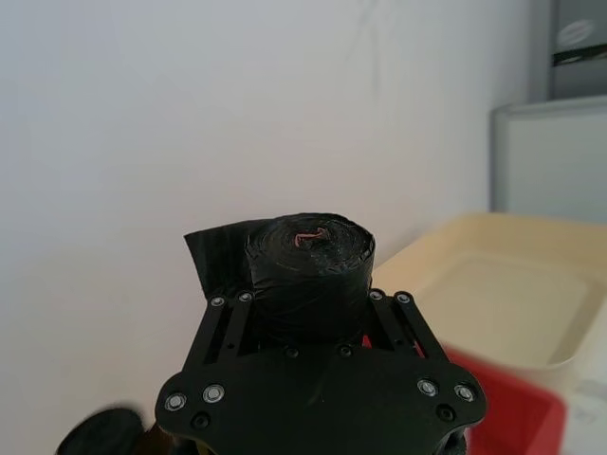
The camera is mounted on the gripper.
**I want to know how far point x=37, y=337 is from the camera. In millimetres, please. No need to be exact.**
About 306 mm.

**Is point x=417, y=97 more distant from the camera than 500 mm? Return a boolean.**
True

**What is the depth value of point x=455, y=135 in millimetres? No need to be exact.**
About 745 mm.

